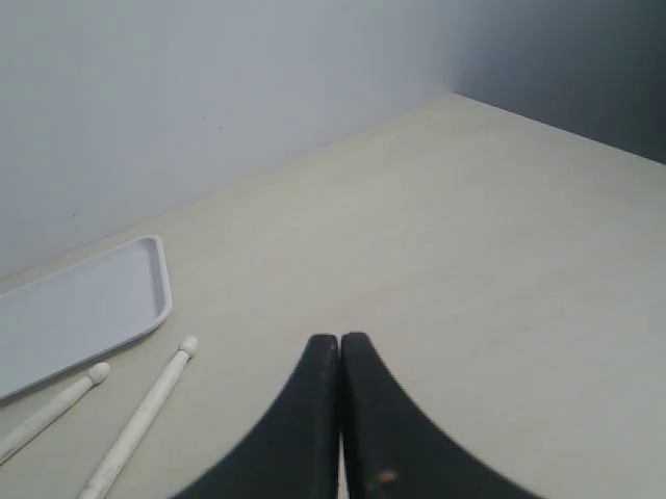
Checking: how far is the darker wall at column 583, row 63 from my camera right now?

~785 mm

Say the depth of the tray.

~535 mm

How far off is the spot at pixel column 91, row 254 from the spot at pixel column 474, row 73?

~571 mm

